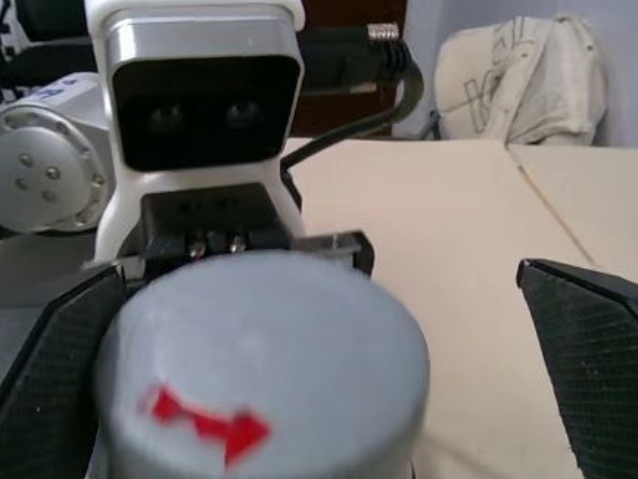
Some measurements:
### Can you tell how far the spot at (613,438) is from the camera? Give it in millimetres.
About 77 mm

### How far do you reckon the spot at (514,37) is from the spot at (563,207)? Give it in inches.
About 38.1 in

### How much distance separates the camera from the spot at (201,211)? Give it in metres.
About 0.146 m

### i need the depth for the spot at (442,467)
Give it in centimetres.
About 31.4 cm

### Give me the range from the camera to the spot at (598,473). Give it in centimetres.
About 8.1 cm

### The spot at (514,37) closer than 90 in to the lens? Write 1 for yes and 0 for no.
1

